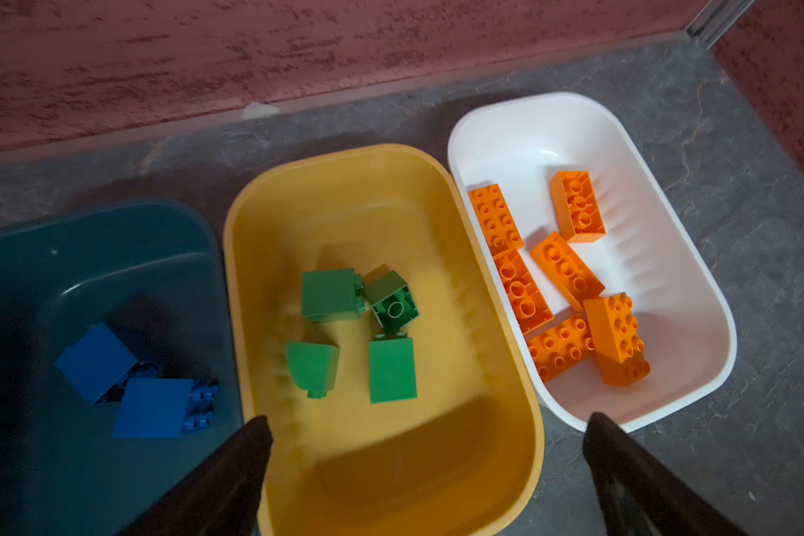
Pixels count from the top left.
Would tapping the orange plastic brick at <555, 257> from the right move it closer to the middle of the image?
yes
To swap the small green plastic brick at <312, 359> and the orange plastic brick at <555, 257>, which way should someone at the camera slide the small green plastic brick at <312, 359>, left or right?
right
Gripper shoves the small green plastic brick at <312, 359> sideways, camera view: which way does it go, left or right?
left
